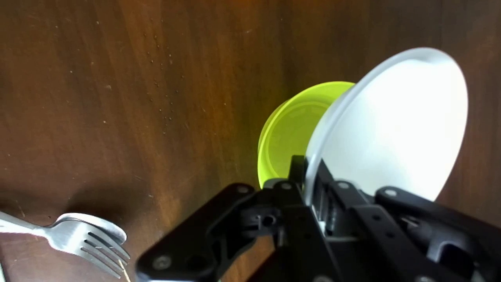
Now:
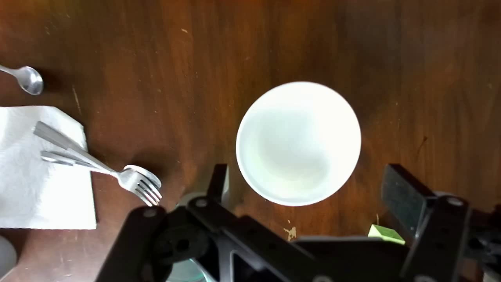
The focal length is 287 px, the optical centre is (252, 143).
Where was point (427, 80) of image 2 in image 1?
[468, 56]
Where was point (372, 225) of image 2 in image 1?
hidden
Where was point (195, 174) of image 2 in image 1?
[178, 210]
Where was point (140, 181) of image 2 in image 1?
[88, 236]
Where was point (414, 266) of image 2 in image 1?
on the gripper
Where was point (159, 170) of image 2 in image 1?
[118, 212]
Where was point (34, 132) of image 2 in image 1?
out of view
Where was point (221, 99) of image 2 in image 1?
[211, 95]
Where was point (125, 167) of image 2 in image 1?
[59, 217]
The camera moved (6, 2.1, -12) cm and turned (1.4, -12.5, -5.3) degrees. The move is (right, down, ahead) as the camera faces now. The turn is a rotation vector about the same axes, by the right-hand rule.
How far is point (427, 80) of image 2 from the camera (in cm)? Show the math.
Same point in image 1: (468, 56)
Lens distortion: small
Corrected for the turn = (468, 56) rotated by (-1.4, 12.5, 5.3) degrees = (595, 73)
Shift in x = 595 - 427 = 168 px
Pixels from centre = 595 - 252 = 343 px
Depth = (focal length * move right - pixels from centre * move ahead) / shift = (287 * 6 - 343 * (-12)) / 168 = (1722 - (-4116)) / 168 = 5838 / 168 = 34.8 cm
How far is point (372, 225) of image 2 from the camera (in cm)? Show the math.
Same point in image 1: hidden, so can't triangulate
Estimated depth ~ 39.0 cm
